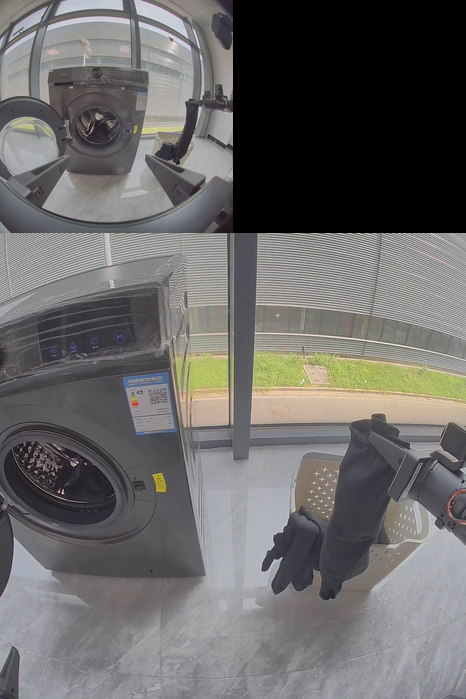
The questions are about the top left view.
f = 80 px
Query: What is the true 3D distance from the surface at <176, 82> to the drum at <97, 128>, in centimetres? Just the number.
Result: 149.7
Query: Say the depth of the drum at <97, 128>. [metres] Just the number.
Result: 0.508
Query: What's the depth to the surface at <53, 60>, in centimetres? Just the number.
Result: 74.3
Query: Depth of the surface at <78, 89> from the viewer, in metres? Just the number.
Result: 0.374
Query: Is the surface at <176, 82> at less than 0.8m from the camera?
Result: nope
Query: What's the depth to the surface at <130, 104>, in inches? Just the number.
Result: 17.7
